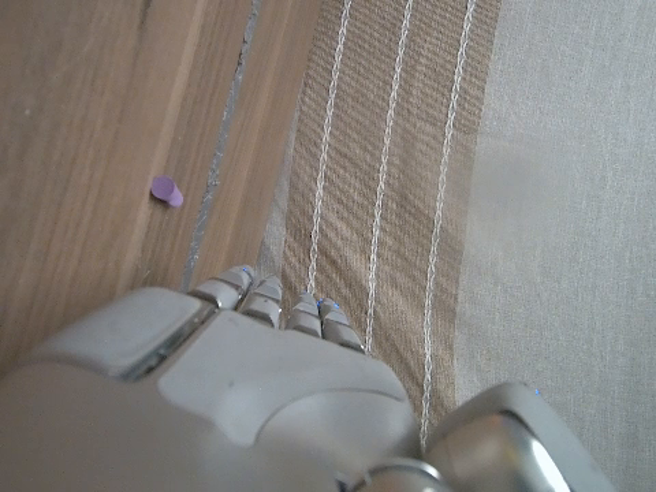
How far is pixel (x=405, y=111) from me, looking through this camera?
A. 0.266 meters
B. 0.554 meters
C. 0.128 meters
B. 0.554 meters
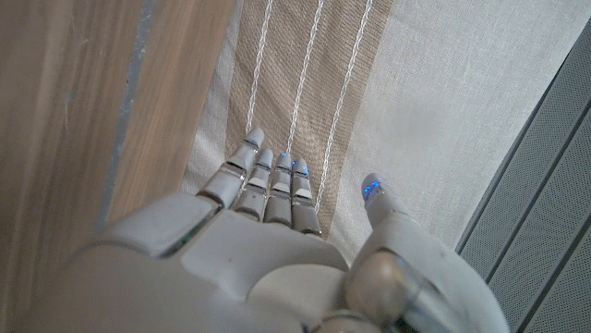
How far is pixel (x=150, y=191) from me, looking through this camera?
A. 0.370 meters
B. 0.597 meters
A. 0.370 meters
